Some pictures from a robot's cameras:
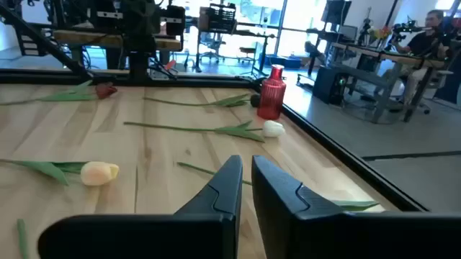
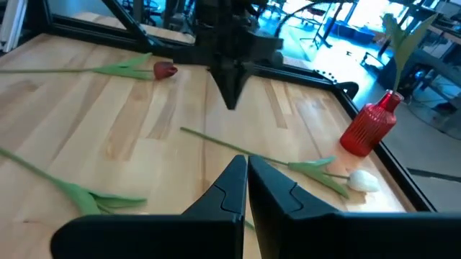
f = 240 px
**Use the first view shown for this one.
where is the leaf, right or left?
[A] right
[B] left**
[B] left

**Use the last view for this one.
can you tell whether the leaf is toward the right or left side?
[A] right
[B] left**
[A] right

